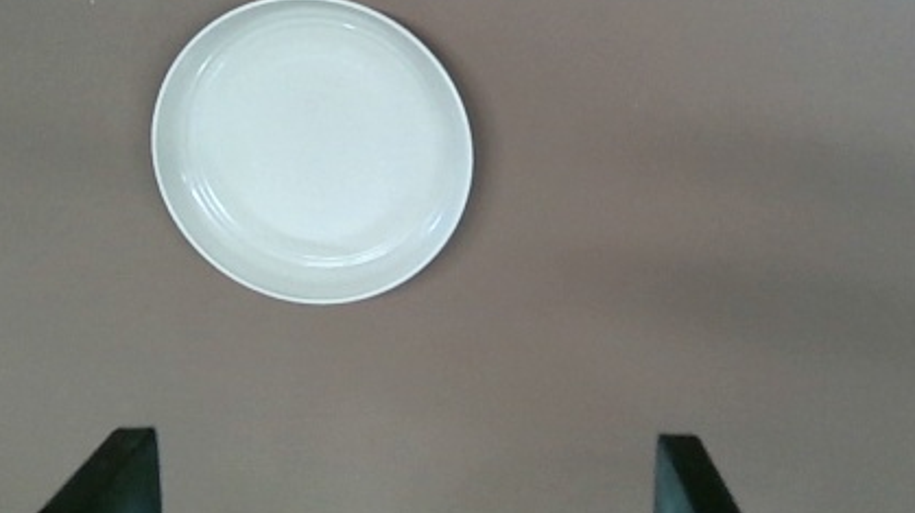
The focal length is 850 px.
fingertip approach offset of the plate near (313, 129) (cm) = 37.7
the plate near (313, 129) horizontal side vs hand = left
